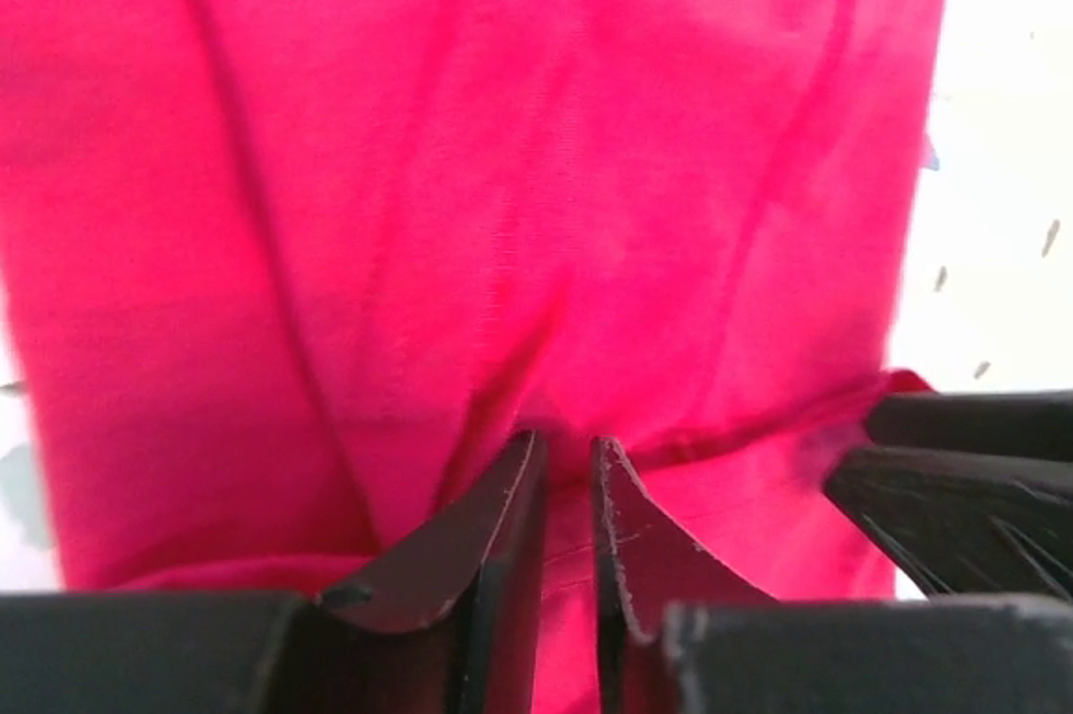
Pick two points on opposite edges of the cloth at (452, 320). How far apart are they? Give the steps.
Physical size ≈ 19.6 cm
Edge pixels: (12, 320), (887, 320)
Size in the image = 887 − 12 = 875 px
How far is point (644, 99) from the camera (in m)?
0.15
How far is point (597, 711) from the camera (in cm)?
17.3
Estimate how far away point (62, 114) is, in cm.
10.4
